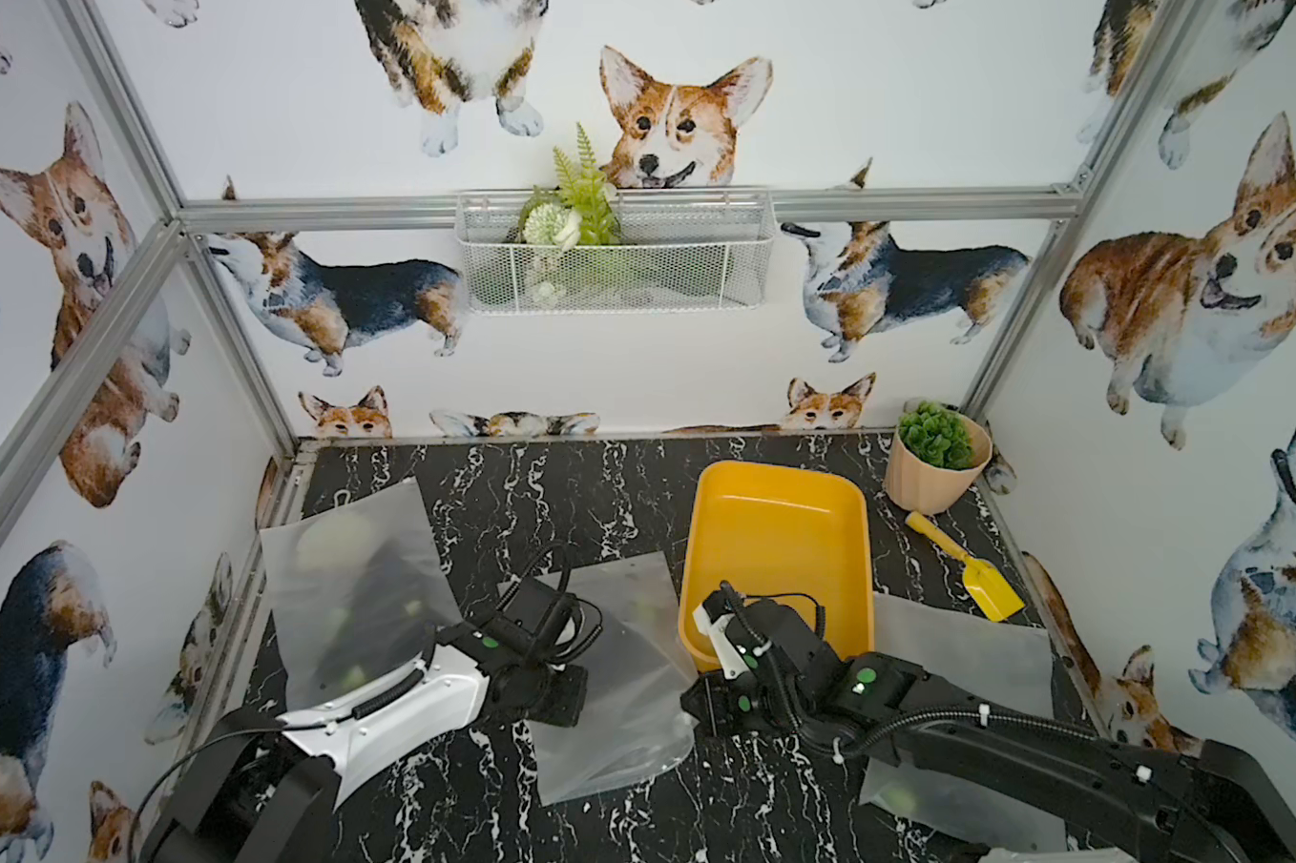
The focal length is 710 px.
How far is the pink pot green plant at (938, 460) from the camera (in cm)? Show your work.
Opposite edges: (924, 515), (952, 405)
Real size ≈ 17.3 cm
Size in the image = √((952 − 924)² + (515 − 405)²) = 114 px
Depth = focal length × real size ÷ size in the image = 710 × 17.3 ÷ 114 = 107.7 cm
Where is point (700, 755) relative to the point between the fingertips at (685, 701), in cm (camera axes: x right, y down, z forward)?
2.6, 8.7, 6.7
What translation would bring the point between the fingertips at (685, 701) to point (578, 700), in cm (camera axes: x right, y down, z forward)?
-12.2, -1.2, -4.0
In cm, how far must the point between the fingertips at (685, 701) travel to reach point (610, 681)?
13.1
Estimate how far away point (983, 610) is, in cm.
101.9
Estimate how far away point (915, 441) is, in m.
1.068
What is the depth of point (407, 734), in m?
0.540
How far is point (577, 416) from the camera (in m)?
1.255
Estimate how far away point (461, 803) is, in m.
0.854
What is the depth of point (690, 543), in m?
1.016
